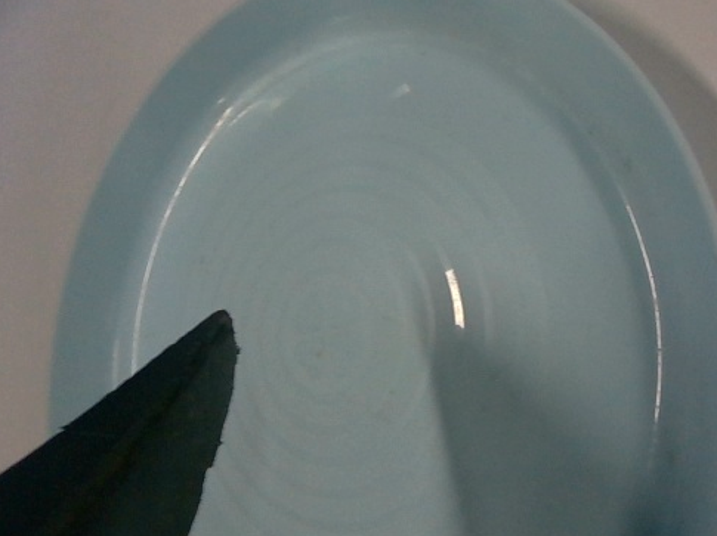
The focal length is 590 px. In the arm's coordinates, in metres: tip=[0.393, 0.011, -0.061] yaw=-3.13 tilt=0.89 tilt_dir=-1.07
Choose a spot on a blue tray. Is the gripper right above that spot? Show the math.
Blue tray: at (399, 235)
Where the gripper would land: (518, 336)
Gap right in the image ≈ -0.029 m
Gap up in the image ≈ 0.023 m
Image right, in the arm's axes = (cos(yaw), sin(yaw)) = (cos(-3.13), sin(-3.13)) = (-1.000, -0.012)
Image up, in the arm's axes = (-sin(yaw), cos(yaw)) = (0.012, -1.000)
Move = gap right × image right + gap up × image up = -0.029 × (-1.000, -0.012) + 0.023 × (0.012, -1.000) = (0.029, -0.023) m
Goal = tip + move = (0.393, 0.011) + (0.029, -0.023) = (0.422, -0.012) m
Length of the move = √(0.029² + (-0.023)²) = 0.037 m
Lined up (within 0.02 m)? 0.037 ≥ 0.02, so no
